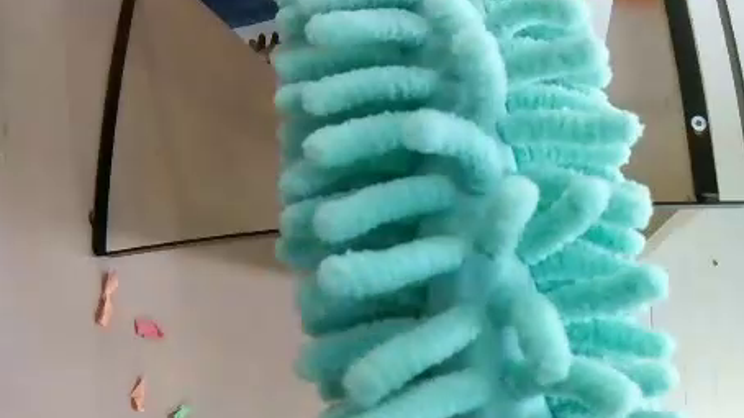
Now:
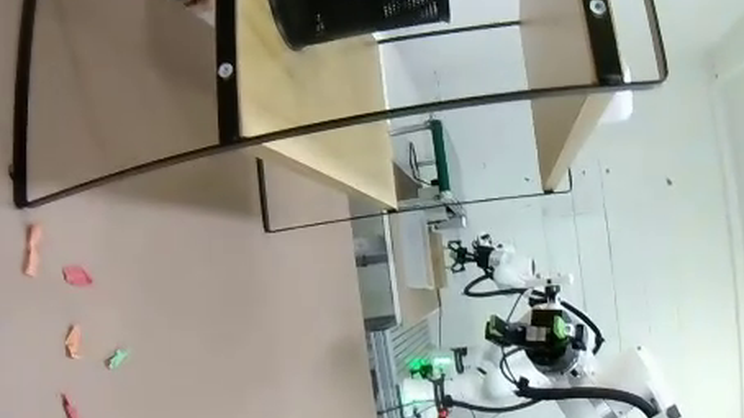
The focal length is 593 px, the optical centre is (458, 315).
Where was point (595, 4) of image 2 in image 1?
[696, 120]
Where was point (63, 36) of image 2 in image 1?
[151, 84]
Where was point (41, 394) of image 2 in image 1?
out of view
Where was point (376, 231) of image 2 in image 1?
hidden
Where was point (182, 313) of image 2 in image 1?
[245, 372]
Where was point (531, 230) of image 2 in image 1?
hidden
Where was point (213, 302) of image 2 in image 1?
[275, 363]
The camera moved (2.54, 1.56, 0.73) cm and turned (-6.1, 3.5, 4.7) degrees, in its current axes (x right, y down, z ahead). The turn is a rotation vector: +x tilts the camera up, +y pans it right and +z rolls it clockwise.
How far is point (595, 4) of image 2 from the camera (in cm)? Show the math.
In image 1: (696, 120)
Lens distortion: too large to triangulate
Estimated depth ≈ 24.5 cm
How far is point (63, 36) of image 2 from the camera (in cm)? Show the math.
In image 1: (151, 84)
Lens distortion: too large to triangulate
Estimated depth ≈ 31.3 cm
